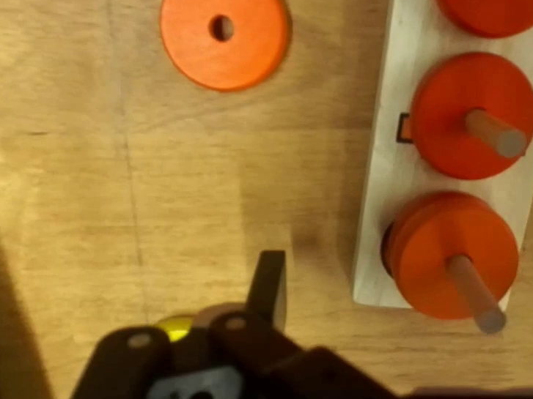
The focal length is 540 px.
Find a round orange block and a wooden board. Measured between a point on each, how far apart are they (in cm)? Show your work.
Round orange block: pixel (438, 263), depth ≈ 16.1 cm
Wooden board: pixel (380, 291), depth ≈ 18.6 cm
Difference in the image plane ≈ 2.0 cm
Depth difference = 18.6 − 16.1 = 2.5 cm
Straight-line distance = √(difference in the image plane² + depth difference²) = √(2.0² + 2.5²) = 3.2 cm
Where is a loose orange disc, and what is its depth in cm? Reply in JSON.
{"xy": [224, 25], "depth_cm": 16.5}
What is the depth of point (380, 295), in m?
0.187
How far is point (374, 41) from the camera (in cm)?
17.1
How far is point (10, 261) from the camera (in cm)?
19.0
